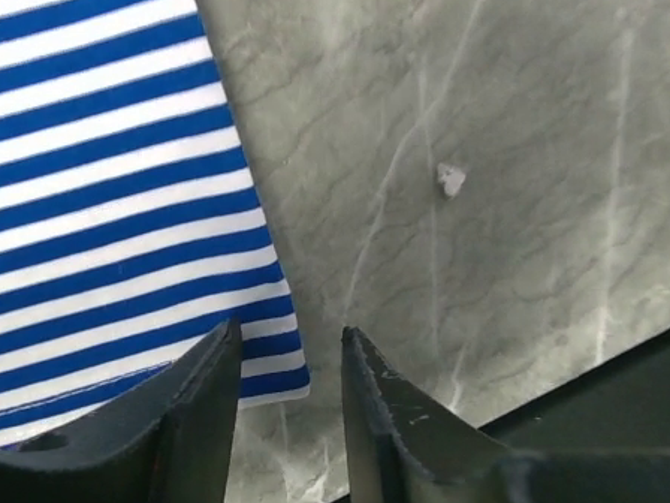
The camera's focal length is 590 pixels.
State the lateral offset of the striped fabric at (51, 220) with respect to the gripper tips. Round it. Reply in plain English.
To be in line with the striped fabric at (51, 220), the fingertips should slide 6 cm to the left.

